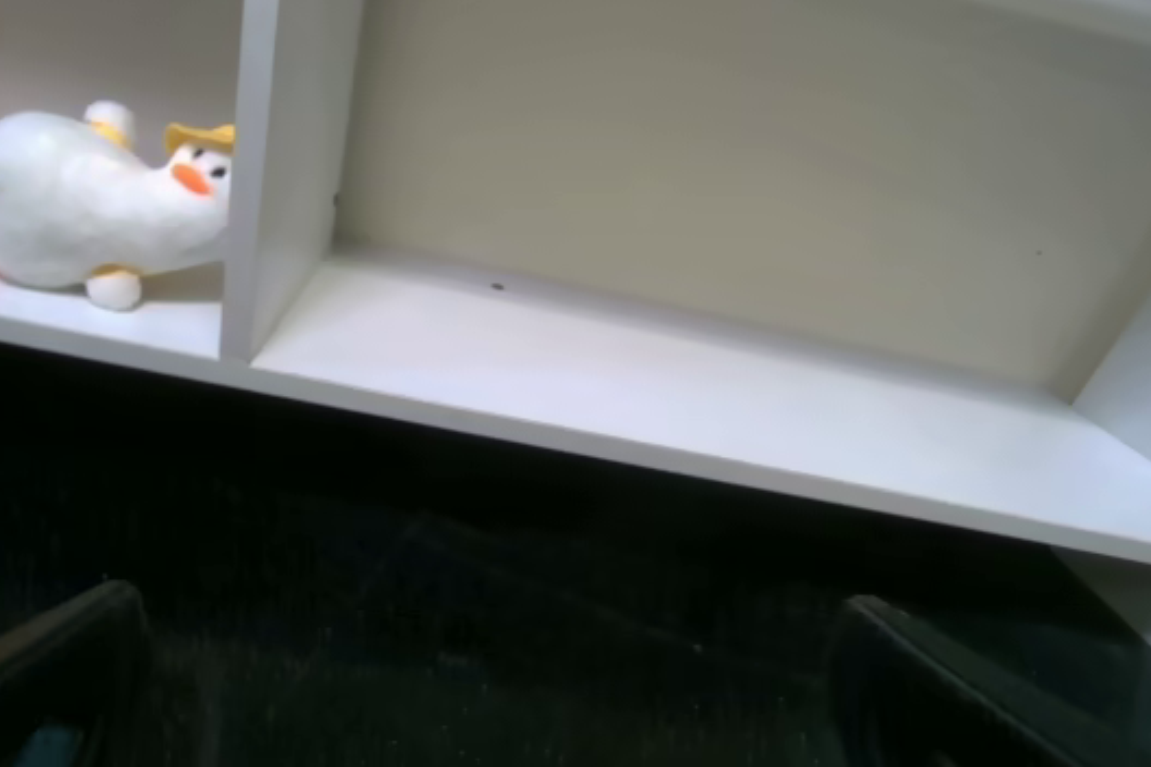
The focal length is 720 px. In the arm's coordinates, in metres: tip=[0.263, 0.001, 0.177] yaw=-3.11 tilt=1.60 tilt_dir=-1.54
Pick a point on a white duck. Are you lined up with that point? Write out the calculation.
White duck: at (79, 218)
Where the gripper would land if lowered vertically: below the picture
Gap right in the picture ≈ -0.166 m
Gap up in the picture ≈ 0.208 m
Picture right, in the arm's axes = (cos(yaw), sin(yaw)) = (cos(-3.11), sin(-3.11)) = (-1.000, -0.032)
Picture up, in the arm's axes = (-sin(yaw), cos(yaw)) = (0.032, -1.000)
Move = gap right × picture right + gap up × picture up = -0.166 × (-1.000, -0.032) + 0.208 × (0.032, -1.000) = (0.173, -0.203) m
Target = tip + move = (0.263, 0.001) + (0.173, -0.203) = (0.436, -0.202) m
Distance to move = √(0.173² + (-0.203)²) = 0.267 m
Lined up (within 0.02 m)? 0.267 ≥ 0.02, so no
